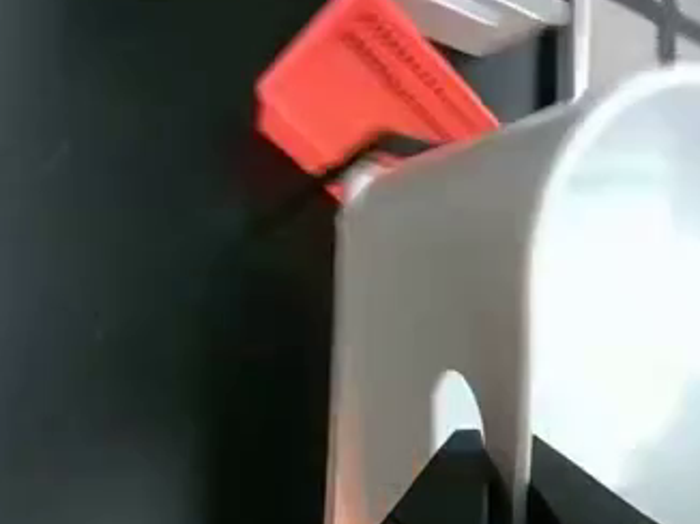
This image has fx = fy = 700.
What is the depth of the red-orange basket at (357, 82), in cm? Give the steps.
Physical size ≈ 11.5 cm
Opposite edges: (301, 164), (431, 46)
Size in pixels = sqrt((431 - 301)^2 + (164 - 46)^2) = 176 px
Depth = focal length * physical size / size in pixels = 700 * 11.5 / 176 = 45.7 cm
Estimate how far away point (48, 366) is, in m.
0.381
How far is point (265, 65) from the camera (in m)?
0.458
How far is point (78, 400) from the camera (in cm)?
38.8
